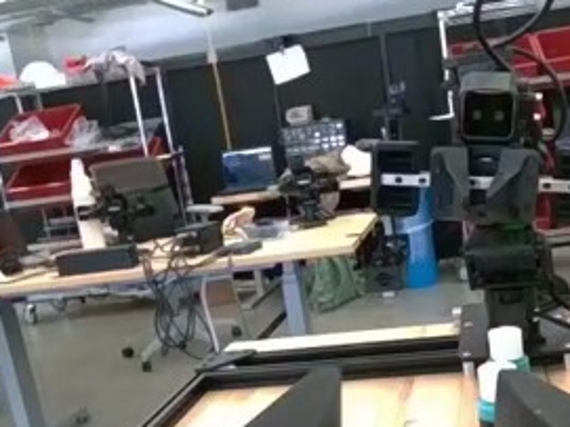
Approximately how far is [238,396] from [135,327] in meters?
4.033

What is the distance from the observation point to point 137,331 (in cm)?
451.9

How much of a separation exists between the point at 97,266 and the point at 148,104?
294.2cm

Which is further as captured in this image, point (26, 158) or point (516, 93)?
point (26, 158)

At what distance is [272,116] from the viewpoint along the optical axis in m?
4.923

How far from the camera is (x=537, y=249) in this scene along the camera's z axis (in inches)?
26.86

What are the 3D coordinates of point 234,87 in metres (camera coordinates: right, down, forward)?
(-0.340, -0.877, 4.997)

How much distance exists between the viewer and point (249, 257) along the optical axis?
7.146 feet

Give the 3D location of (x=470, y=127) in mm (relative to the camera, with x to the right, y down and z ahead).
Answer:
(156, -72, 570)

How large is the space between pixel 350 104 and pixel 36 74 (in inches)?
91.34

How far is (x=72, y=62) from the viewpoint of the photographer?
527.1cm

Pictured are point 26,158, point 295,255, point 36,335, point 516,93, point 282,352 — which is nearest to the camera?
point 516,93

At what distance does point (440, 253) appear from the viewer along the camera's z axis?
451.4 centimetres

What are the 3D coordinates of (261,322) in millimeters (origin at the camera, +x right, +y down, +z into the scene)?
(-126, 626, 3878)

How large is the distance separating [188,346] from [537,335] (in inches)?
122.37

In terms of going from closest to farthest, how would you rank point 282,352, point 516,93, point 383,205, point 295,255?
point 516,93, point 383,205, point 282,352, point 295,255

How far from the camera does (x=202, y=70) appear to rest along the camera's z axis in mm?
5056

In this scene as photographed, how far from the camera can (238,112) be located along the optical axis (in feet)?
16.343

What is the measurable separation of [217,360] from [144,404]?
253.0 centimetres

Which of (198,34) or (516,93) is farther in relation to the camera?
(198,34)

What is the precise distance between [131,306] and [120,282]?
9.854 feet

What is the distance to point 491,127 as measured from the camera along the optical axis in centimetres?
56.0

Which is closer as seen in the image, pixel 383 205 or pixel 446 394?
pixel 383 205
